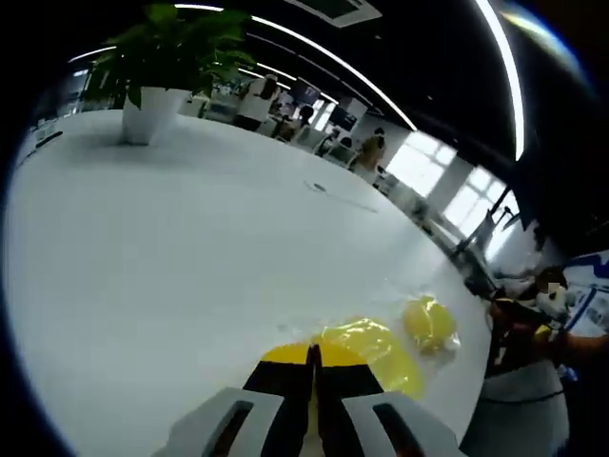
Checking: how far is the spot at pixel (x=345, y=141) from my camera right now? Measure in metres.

Around 2.877 metres

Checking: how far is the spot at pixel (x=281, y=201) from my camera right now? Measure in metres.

Around 0.349 metres

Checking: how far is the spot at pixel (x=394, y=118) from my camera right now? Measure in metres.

Around 4.929 metres

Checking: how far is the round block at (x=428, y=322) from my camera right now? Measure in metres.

Around 0.212 metres

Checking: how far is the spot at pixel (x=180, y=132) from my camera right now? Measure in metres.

Around 0.399 metres

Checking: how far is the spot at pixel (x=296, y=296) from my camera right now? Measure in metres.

Around 0.194 metres

